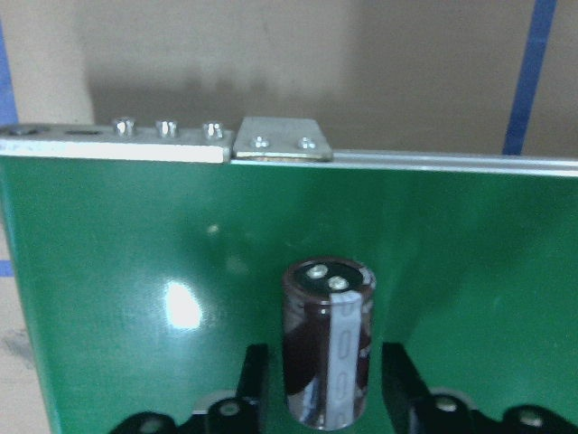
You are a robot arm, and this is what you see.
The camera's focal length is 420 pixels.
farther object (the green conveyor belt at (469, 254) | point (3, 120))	Point (3, 120)
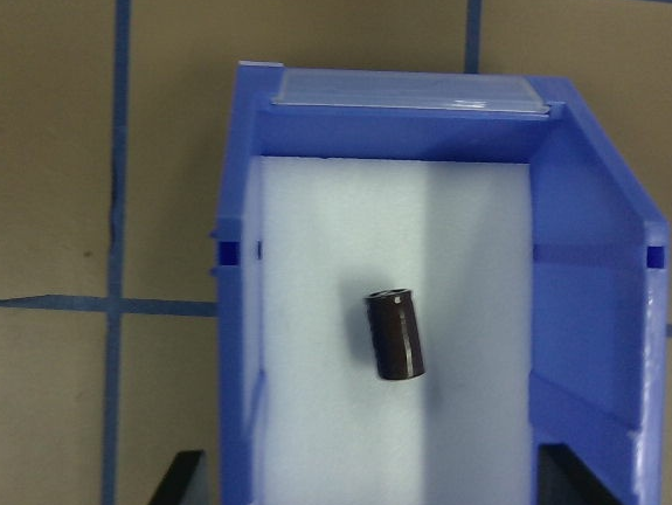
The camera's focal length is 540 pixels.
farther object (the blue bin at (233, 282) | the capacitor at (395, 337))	The capacitor
